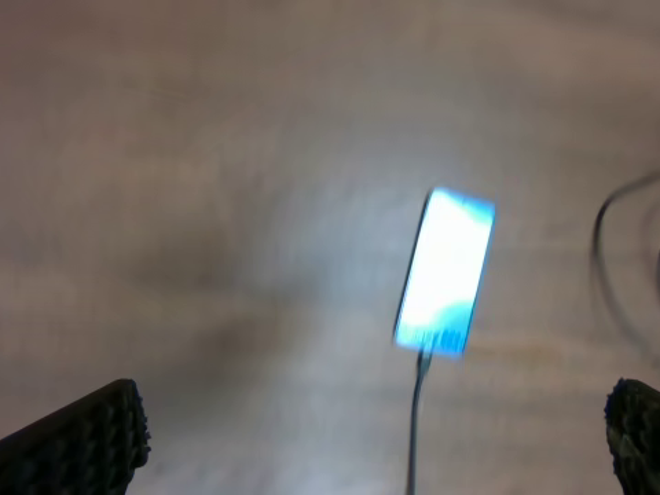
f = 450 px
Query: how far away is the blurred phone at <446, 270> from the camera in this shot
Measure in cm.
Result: The blurred phone at <446, 270> sits about 45 cm away.
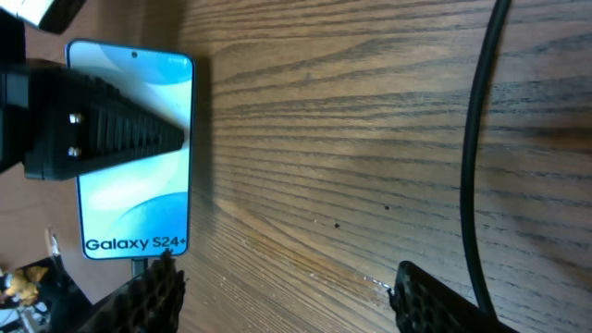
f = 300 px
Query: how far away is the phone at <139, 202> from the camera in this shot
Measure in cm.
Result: The phone at <139, 202> sits about 22 cm away.
